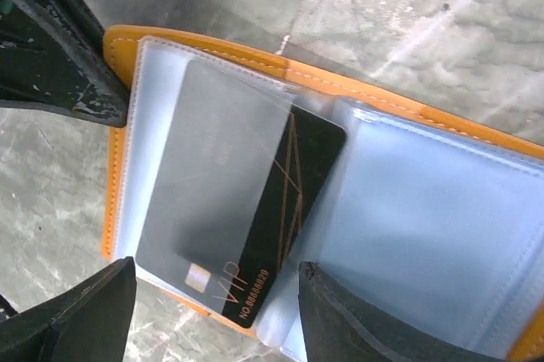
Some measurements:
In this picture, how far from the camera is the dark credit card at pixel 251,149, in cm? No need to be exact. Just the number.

14

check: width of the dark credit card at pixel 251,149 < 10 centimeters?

yes

